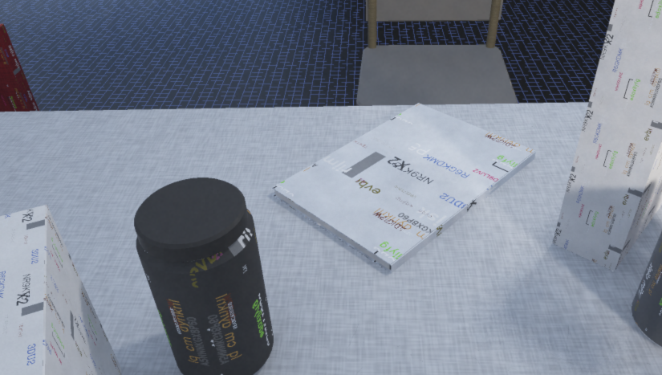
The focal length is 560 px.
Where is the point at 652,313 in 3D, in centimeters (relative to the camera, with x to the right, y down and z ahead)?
(24.6, 9.6, 43.0)

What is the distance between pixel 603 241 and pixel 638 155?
0.093m

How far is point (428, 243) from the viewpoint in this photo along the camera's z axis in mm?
544

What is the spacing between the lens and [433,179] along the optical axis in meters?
0.608

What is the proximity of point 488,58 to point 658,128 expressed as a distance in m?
1.396

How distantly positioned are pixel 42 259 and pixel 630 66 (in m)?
0.410

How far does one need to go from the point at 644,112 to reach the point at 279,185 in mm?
352

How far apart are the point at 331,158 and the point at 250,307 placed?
0.938 ft

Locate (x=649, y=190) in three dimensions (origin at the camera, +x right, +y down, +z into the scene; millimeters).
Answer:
(267, 3, 471)

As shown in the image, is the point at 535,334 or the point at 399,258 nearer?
the point at 535,334

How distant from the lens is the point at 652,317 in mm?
431

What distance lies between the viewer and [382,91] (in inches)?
63.07

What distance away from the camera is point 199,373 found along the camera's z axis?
415 mm

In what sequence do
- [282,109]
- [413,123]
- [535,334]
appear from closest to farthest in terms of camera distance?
1. [535,334]
2. [413,123]
3. [282,109]

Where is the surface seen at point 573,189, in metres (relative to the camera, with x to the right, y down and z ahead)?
(0.212, 0.002, 0.492)

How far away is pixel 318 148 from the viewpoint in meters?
0.688

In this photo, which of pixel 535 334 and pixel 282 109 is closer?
pixel 535 334

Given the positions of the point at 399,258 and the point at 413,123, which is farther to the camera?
the point at 413,123

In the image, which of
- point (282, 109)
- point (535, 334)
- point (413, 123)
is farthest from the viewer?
point (282, 109)

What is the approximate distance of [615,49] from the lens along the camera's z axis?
41.2 cm

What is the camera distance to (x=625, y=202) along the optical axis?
46.4cm

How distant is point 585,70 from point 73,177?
2549mm

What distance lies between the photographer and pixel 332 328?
1.540ft
